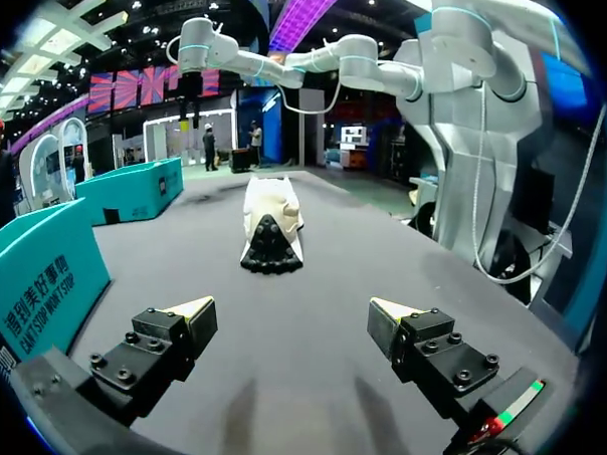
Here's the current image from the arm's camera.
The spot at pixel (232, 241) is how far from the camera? 39 cm
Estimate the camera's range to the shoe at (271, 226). 27 cm
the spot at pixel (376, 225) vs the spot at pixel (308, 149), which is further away The spot at pixel (308, 149)
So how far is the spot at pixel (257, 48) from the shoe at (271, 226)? 584 cm
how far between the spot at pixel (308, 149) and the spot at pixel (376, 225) 648 cm
